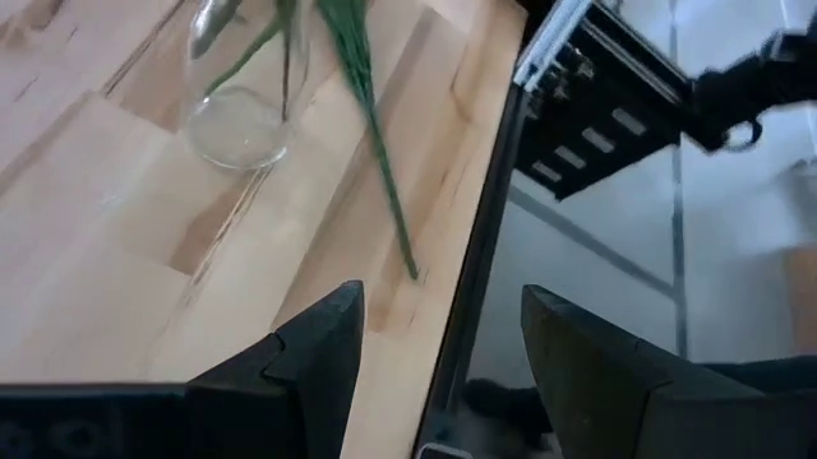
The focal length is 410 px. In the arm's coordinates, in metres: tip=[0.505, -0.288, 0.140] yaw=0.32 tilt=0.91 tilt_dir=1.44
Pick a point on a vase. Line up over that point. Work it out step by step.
Vase: at (248, 49)
Where the gripper would land: (311, 363)
Gap right in the picture ≈ -0.062 m
Gap up in the picture ≈ 0.180 m
Picture right, in the arm's axes = (cos(yaw), sin(yaw)) = (cos(0.32), sin(0.32)) = (0.949, 0.315)
Picture up, in the arm's axes = (-sin(yaw), cos(yaw)) = (-0.315, 0.949)
Move = gap right × picture right + gap up × picture up = -0.062 × (0.949, 0.315) + 0.180 × (-0.315, 0.949) = (-0.116, 0.151) m
New position = tip + move = (0.505, -0.288) + (-0.116, 0.151) = (0.389, -0.137) m
Distance to move = √((-0.116)² + 0.151²) = 0.190 m
Lined up to begin with (within 0.02 m)? 0.190 ≥ 0.02, so no
